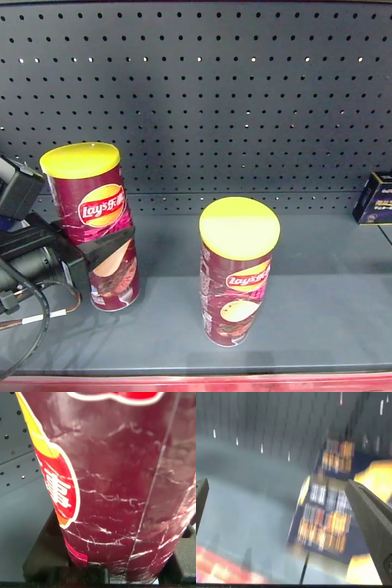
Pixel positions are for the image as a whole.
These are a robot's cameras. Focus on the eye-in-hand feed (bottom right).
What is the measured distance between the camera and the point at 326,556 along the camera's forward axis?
0.248 meters

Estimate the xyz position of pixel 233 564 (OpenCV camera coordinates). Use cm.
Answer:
(-8.6, 10.6, 24.1)

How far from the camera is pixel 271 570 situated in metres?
0.248

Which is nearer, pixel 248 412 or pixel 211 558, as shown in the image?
pixel 211 558

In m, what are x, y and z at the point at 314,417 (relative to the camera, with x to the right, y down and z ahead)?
(0.044, -0.160, 0.404)

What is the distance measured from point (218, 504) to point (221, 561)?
11.5 centimetres

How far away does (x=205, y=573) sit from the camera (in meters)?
0.242

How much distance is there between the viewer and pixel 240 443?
0.480m

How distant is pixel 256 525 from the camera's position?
0.300 m

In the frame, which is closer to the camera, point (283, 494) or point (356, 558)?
point (356, 558)

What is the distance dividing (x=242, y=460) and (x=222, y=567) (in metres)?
0.279

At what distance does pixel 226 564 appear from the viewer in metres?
0.239

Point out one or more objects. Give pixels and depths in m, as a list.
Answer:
- dark blue box (330,510): 0.226 m

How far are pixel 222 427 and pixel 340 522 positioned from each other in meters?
0.411

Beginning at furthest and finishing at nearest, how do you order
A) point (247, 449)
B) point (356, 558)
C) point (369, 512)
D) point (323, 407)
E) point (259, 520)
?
point (247, 449) > point (323, 407) > point (259, 520) > point (356, 558) > point (369, 512)

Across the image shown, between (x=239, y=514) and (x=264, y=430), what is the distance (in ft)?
0.790

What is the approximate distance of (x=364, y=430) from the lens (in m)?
0.399

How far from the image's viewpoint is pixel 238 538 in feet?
0.894
